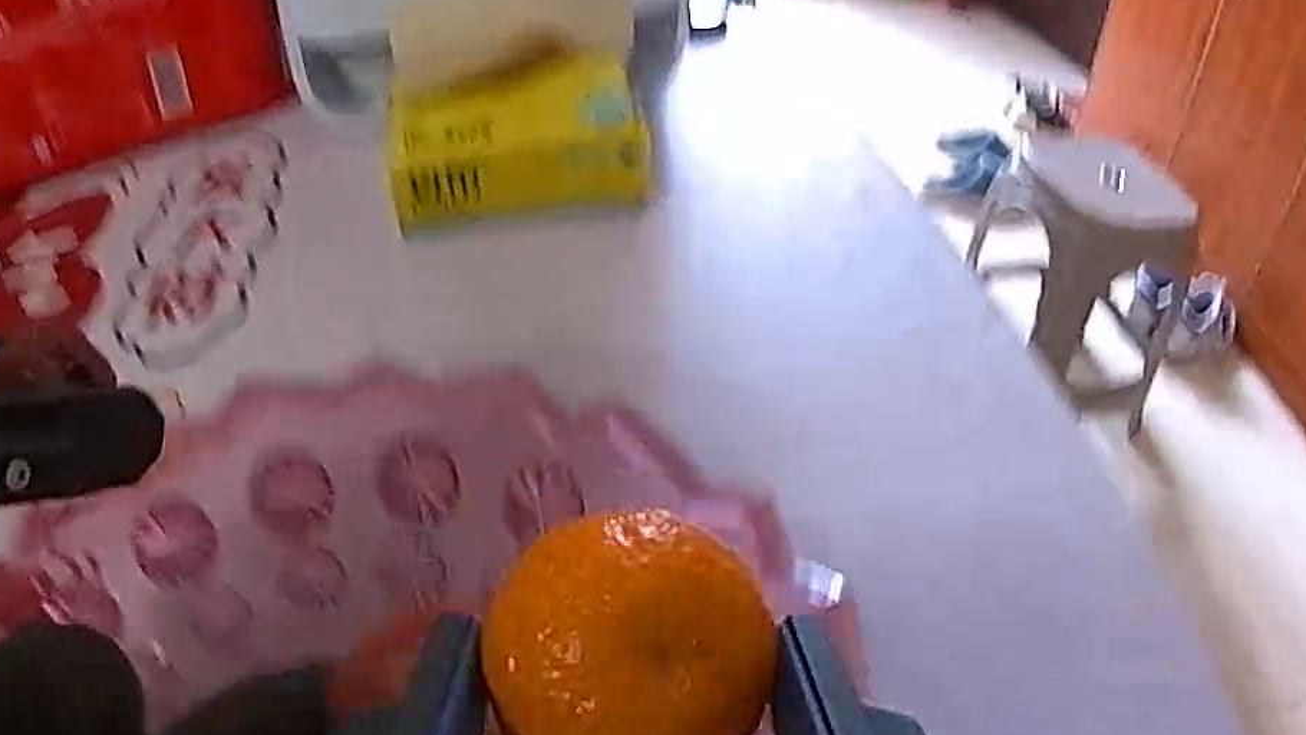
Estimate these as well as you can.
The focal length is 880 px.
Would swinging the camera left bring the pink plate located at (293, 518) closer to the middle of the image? Yes.
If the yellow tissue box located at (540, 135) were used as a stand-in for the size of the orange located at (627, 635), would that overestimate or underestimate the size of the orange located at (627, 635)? Overestimate.
